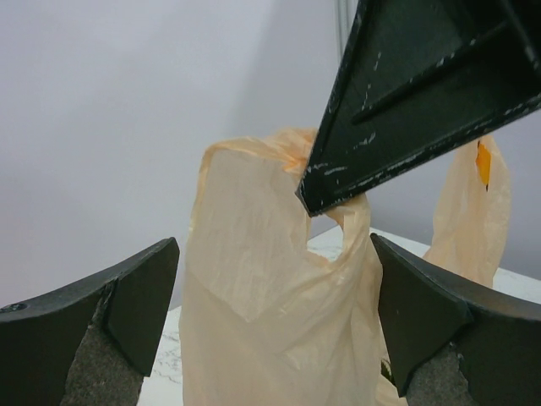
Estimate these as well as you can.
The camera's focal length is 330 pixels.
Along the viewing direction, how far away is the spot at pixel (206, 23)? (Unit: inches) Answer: Close to 25.8 in.
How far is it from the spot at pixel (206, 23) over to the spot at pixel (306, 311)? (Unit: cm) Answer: Somewhere around 68.1 cm.
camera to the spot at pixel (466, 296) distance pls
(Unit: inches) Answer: It's 3.1 in away.
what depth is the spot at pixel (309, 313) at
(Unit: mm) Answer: It's roughly 127 mm from the lens.
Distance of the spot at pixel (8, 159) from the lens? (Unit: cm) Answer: 51.1 cm, roughly.
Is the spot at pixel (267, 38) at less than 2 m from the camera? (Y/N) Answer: Y
